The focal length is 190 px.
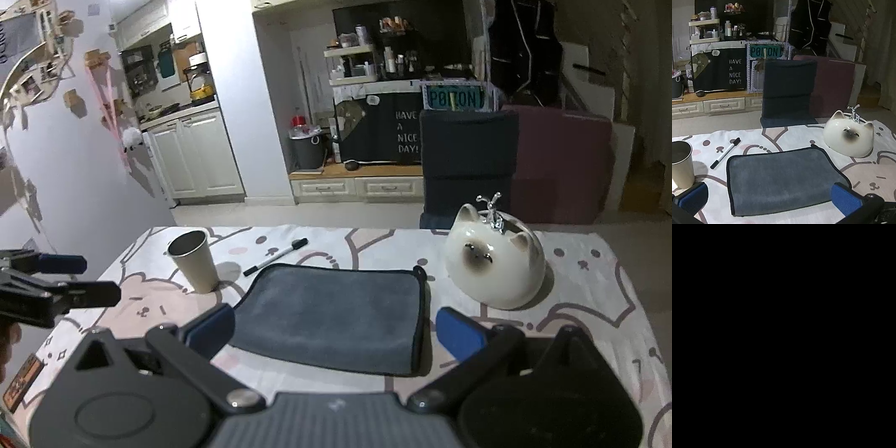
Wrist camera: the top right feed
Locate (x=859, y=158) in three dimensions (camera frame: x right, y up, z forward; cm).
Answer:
(24.9, -14.3, 56.8)

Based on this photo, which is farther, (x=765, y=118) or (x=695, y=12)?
(x=695, y=12)

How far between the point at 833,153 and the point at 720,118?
5.627 ft

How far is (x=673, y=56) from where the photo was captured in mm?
1977

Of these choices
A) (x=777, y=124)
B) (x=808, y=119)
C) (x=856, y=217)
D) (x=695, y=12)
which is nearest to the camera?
(x=856, y=217)

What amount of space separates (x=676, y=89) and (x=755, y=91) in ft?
3.054

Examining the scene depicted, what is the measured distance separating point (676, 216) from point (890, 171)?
62.6cm

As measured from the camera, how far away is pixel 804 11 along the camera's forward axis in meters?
1.772

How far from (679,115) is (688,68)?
0.562m

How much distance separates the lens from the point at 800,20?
71.35 inches

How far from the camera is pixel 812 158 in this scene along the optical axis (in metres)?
0.533

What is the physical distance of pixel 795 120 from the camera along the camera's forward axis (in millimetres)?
1344

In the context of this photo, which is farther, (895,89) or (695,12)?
(895,89)

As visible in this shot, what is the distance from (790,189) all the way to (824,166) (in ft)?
0.442

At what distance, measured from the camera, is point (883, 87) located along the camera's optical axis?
2854mm

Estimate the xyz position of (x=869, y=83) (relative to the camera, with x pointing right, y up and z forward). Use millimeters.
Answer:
(1507, 550, 3039)

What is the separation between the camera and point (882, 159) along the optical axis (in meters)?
0.568

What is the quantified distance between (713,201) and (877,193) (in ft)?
1.432

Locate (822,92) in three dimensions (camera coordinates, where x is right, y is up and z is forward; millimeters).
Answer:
(445, 235, 2138)

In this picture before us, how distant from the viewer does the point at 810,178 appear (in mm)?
459

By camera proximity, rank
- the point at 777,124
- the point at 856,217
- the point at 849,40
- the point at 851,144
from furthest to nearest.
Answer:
1. the point at 849,40
2. the point at 777,124
3. the point at 851,144
4. the point at 856,217

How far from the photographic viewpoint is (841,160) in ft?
1.807

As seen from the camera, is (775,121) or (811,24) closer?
(775,121)
